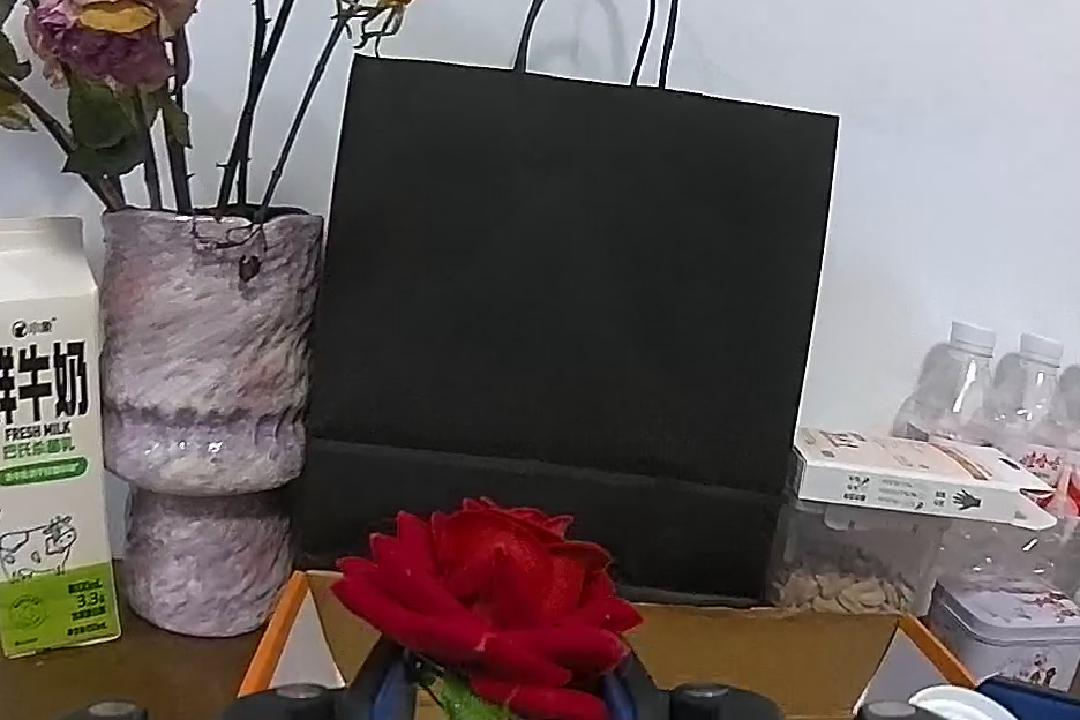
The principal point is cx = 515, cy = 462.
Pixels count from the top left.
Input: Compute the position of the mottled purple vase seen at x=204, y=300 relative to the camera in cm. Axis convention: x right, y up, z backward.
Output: [-15.0, 7.1, -40.9]
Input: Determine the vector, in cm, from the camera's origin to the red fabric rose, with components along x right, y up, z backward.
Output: [-0.3, -2.3, -13.5]
